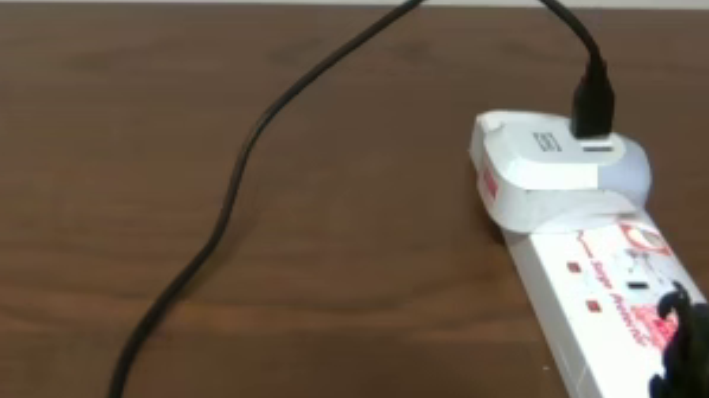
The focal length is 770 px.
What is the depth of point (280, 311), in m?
0.332
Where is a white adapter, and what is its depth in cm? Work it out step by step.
Location: (563, 185)
Endpoints: (537, 314), (674, 254)
Size in pixels = √((674 - 537)² + (314 - 254)²) = 150 px
Physical size ≈ 6.3 cm
Distance from the camera = focal length × physical size / size in pixels = 770 × 6.3 / 150 = 32.3 cm
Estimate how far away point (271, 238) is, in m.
0.373
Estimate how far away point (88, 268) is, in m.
0.354
